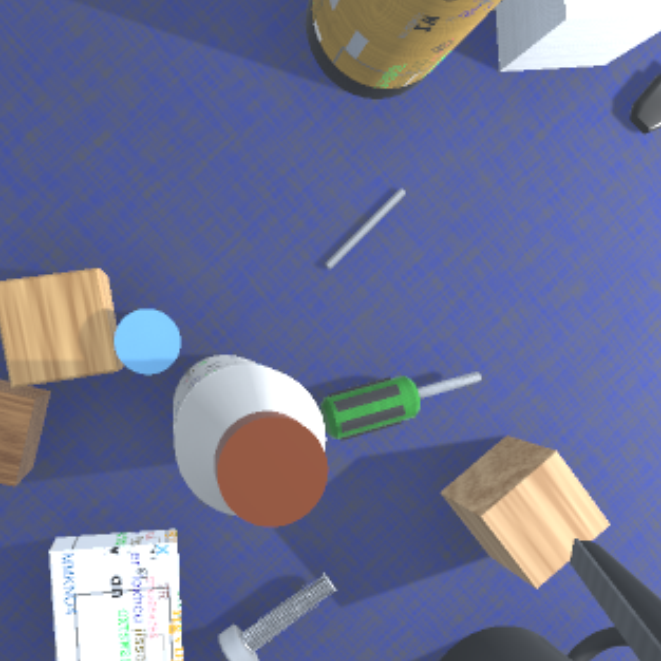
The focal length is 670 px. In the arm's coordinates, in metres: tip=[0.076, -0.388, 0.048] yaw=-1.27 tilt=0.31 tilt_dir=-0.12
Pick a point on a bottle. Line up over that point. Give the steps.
Bottle: pixel (258, 450)
Where the gripper would land: (232, 483)
Offset right in the picture ≈ 0.007 m
Offset up in the picture ≈ 0.008 m
Picture right, in the arm's axes = (cos(yaw), sin(yaw)) = (cos(-1.27), sin(-1.27)) = (0.296, -0.955)
Picture up, in the arm's axes = (-sin(yaw), cos(yaw)) = (0.955, 0.296)
Move = offset right × picture right + offset up × picture up = 0.007 × (0.296, -0.955) + 0.008 × (0.955, 0.296) = (0.010, -0.004) m
New position = tip + move = (0.076, -0.388) + (0.010, -0.004) = (0.086, -0.392) m
Length of the move = √(0.010² + (-0.004)²) = 0.011 m
Already lined up (within 0.02 m)? 0.011 < 0.02, so yes
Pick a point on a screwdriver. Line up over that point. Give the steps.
Screwdriver: pixel (381, 404)
Where the gripper would land: (232, 483)
Offset right in the picture ≈ 0.085 m
Offset up in the picture ≈ 0.003 m
Picture right, in the arm's axes = (cos(yaw), sin(yaw)) = (cos(-1.27), sin(-1.27)) = (0.296, -0.955)
Picture up, in the arm's axes = (-sin(yaw), cos(yaw)) = (0.955, 0.296)
Move = offset right × picture right + offset up × picture up = 0.085 × (0.296, -0.955) + 0.003 × (0.955, 0.296) = (0.028, -0.080) m
New position = tip + move = (0.076, -0.388) + (0.028, -0.080) = (0.104, -0.468) m
Length of the move = √(0.028² + (-0.080)²) = 0.085 m
Already lined up (within 0.02 m)? 0.085 ≥ 0.02, so no
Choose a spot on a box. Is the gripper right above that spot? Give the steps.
Box: pixel (117, 605)
Where the gripper would land: (232, 483)
Offset right in the picture ≈ -0.044 m
Offset up in the picture ≈ -0.087 m
Picture right, in the arm's axes = (cos(yaw), sin(yaw)) = (cos(-1.27), sin(-1.27)) = (0.296, -0.955)
Picture up, in the arm's axes = (-sin(yaw), cos(yaw)) = (0.955, 0.296)
Move = offset right × picture right + offset up × picture up = -0.044 × (0.296, -0.955) + (-0.087) × (0.955, 0.296) = (-0.096, 0.016) m
New position = tip + move = (0.076, -0.388) + (-0.096, 0.016) = (-0.020, -0.372) m
Length of the move = √((-0.096)² + 0.016²) = 0.097 m
Lined up (within 0.02 m)? 0.097 ≥ 0.02, so no
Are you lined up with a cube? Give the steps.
Cube: pixel (55, 326)
Where the gripper would land: (232, 483)
Offset right in the picture ≈ -0.061 m
Offset up in the picture ≈ 0.043 m
Picture right, in the arm's axes = (cos(yaw), sin(yaw)) = (cos(-1.27), sin(-1.27)) = (0.296, -0.955)
Picture up, in the arm's axes = (-sin(yaw), cos(yaw)) = (0.955, 0.296)
Move = offset right × picture right + offset up × picture up = -0.061 × (0.296, -0.955) + 0.043 × (0.955, 0.296) = (0.023, 0.071) m
New position = tip + move = (0.076, -0.388) + (0.023, 0.071) = (0.099, -0.317) m
Length of the move = √(0.023² + 0.071²) = 0.075 m
Lined up (within 0.02 m)? 0.075 ≥ 0.02, so no
